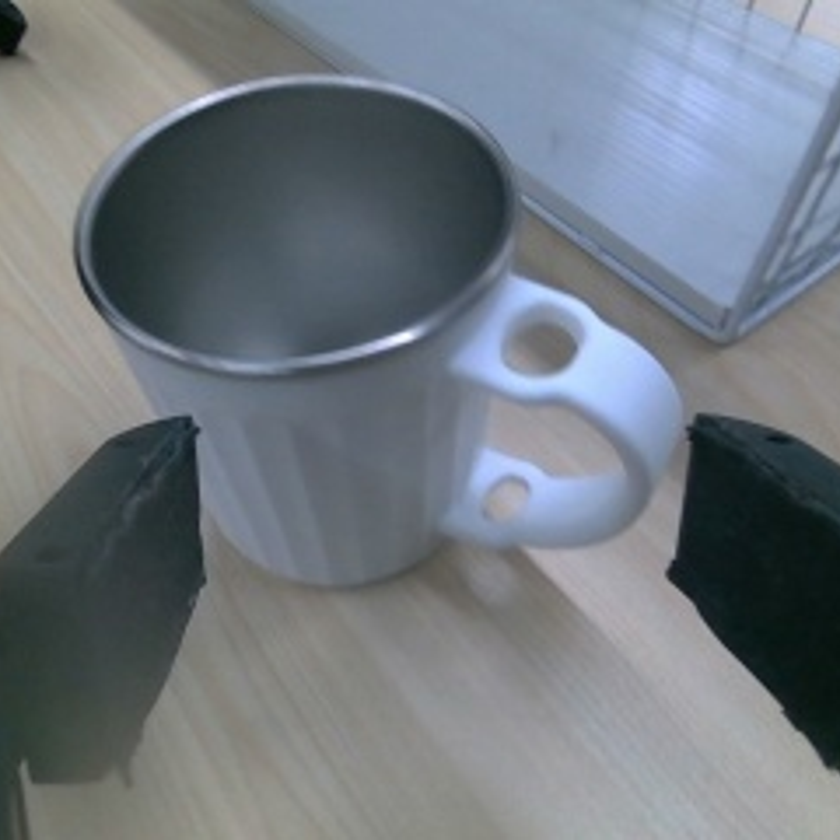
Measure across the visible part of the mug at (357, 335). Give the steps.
Real size ≈ 12.4 cm
Edges: (188, 106), (513, 545)
Apparent size = √((513 - 188)² + (545 - 106)²) = 546 px
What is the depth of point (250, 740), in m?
0.186
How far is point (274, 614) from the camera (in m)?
0.204
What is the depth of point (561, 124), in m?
0.292
